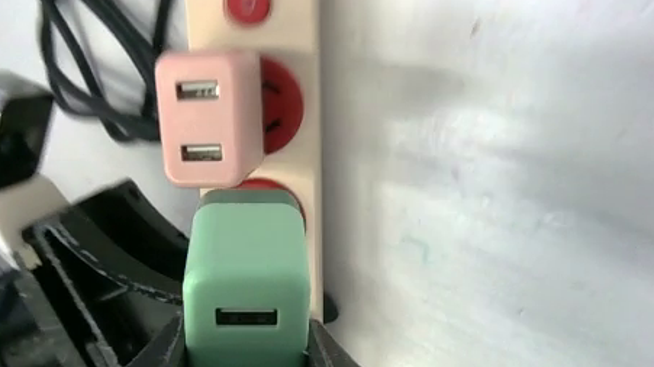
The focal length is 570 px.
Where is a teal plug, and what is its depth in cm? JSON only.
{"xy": [247, 274], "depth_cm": 11.7}
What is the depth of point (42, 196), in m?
0.25
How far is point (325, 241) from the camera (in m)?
0.26
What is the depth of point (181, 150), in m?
0.17
